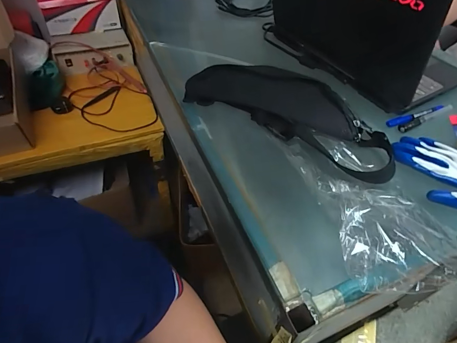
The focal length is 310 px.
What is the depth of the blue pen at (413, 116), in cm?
53.7
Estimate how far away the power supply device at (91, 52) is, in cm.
85.9
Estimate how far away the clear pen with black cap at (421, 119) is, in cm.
53.9
